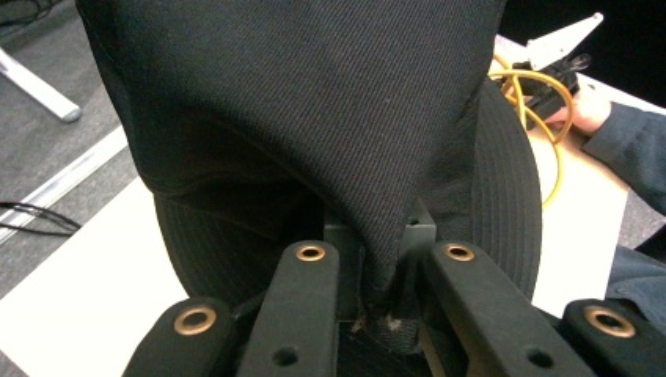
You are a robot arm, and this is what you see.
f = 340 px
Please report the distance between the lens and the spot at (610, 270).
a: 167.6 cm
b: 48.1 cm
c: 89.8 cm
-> b
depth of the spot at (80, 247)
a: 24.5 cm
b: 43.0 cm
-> b
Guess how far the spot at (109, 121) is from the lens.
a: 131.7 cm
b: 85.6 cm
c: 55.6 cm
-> a
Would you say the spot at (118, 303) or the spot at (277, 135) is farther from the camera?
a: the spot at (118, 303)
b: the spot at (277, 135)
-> a
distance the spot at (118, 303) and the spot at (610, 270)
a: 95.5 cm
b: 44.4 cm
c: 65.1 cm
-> c
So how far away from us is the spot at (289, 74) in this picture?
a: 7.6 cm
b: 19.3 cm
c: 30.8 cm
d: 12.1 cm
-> a
